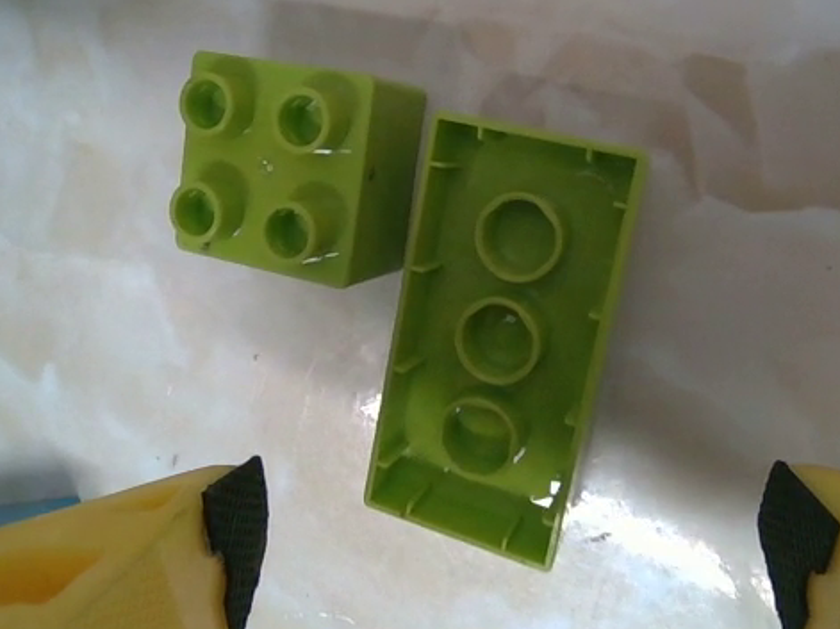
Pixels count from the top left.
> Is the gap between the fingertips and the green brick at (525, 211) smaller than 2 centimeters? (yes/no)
no
